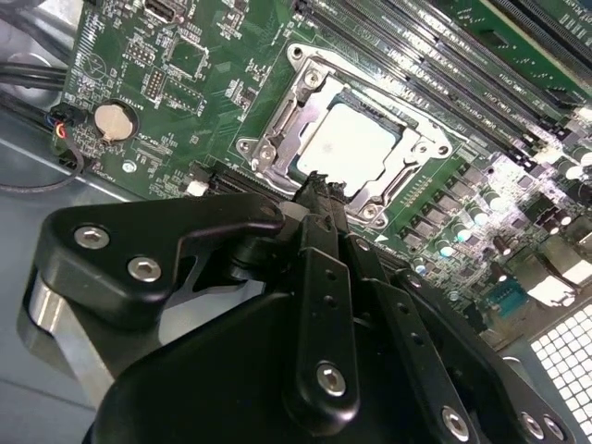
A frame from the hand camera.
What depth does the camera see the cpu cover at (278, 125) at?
~19.0 cm.
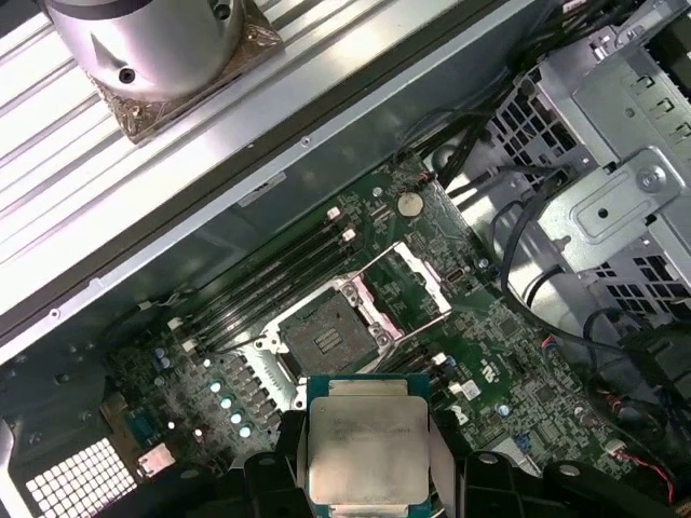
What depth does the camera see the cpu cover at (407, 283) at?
~33.7 cm.
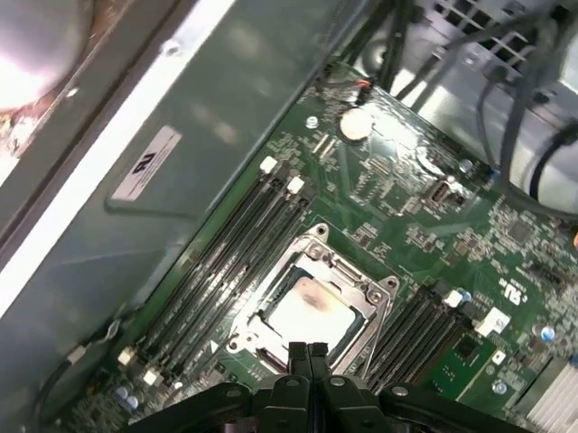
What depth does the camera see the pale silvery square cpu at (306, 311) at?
~22.1 cm.
